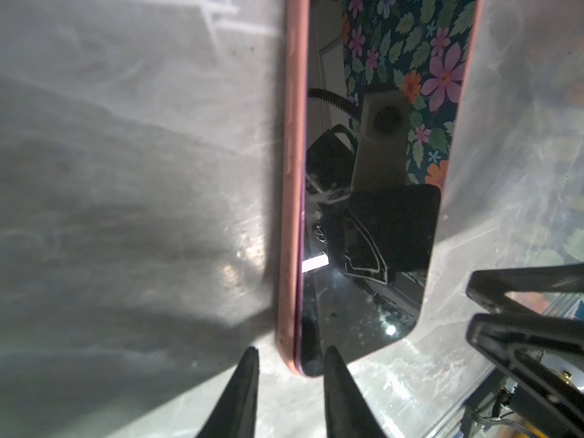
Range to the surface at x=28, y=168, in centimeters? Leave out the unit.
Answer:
5.3
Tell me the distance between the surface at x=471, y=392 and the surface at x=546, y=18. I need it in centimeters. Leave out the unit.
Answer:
33.5
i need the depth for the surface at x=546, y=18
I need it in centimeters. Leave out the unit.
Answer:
13.9
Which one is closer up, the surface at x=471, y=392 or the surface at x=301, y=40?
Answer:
surface at x=301, y=40
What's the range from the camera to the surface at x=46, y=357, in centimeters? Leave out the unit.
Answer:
6.5
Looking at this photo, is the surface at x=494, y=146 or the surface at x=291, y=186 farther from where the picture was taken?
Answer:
surface at x=494, y=146
